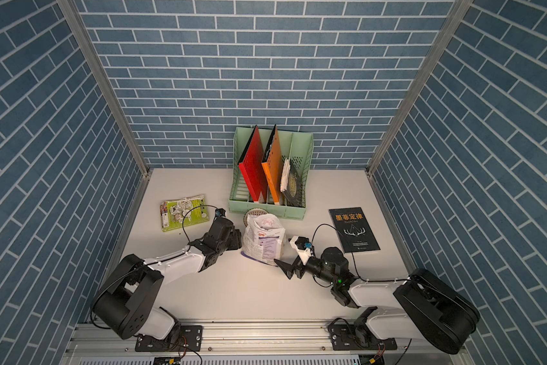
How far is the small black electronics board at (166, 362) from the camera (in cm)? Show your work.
Physical size: about 8.0 cm
Edge pixels: (154, 362), (179, 362)
Size in the image = 179 - 154 = 25 px
Focal length: about 240 px
Depth = focal length * physical size / size in the image = 240 * 8.0 / 25 = 76.8 cm
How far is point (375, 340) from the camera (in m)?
0.639
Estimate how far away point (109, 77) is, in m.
0.903
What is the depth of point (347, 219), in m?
1.032
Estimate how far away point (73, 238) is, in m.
0.758
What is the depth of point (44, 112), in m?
0.647
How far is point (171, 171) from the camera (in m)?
1.230
